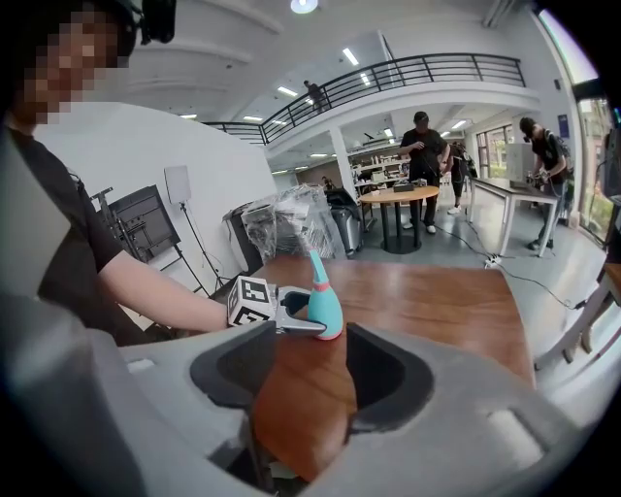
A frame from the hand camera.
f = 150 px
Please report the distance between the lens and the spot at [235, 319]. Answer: 0.21m
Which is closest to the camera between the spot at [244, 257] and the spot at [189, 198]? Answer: the spot at [189, 198]
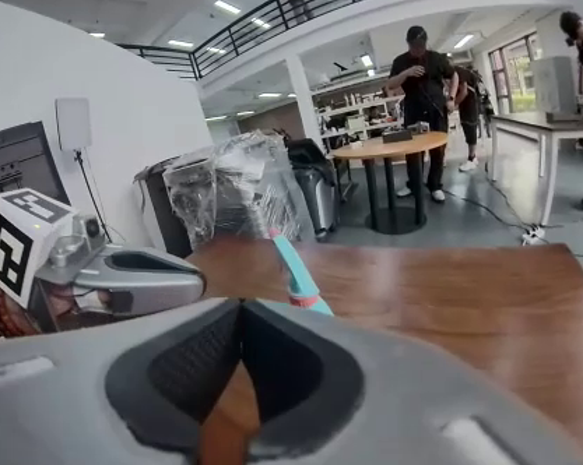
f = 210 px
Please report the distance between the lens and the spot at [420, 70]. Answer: 1.39m
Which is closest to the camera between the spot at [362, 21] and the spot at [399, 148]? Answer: the spot at [399, 148]
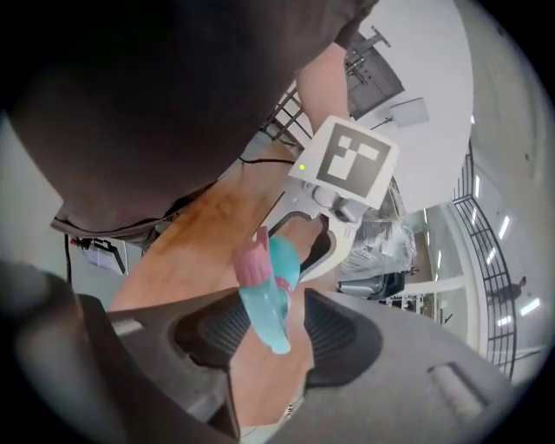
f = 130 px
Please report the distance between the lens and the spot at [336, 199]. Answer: 0.13m
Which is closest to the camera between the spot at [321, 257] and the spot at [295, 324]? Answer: the spot at [321, 257]
